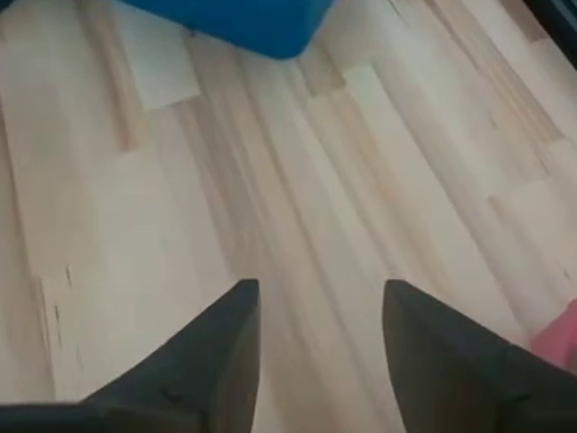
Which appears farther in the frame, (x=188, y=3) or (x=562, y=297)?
(x=188, y=3)

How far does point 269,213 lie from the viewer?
313 millimetres

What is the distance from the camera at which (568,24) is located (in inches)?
13.89

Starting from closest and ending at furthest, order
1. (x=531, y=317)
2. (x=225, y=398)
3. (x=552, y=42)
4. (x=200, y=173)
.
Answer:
(x=225, y=398) < (x=531, y=317) < (x=200, y=173) < (x=552, y=42)

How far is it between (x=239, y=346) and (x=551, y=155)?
1.036ft

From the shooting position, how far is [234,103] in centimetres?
34.6

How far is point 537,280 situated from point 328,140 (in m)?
0.153

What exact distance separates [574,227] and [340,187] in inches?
5.68

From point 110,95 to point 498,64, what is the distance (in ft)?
0.899

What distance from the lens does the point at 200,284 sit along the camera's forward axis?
29.5 cm

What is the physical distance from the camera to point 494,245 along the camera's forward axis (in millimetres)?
304

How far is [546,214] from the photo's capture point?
1.024ft

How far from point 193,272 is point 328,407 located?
0.108 meters

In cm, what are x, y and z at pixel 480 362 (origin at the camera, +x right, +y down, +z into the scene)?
(2.7, 2.0, 7.0)

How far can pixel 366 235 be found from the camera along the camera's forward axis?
307 millimetres

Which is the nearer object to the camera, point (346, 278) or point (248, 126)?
point (346, 278)

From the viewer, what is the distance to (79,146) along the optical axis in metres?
0.333

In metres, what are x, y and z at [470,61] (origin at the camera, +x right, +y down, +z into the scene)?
(0.129, -0.110, 0.359)

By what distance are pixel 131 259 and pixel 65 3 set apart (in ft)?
0.728

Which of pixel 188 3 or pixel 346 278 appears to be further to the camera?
pixel 188 3

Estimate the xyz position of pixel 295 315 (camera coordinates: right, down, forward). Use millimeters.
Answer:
(4, 57, 288)

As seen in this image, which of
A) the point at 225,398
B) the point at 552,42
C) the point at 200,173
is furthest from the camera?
the point at 552,42

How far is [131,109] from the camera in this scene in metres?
0.345
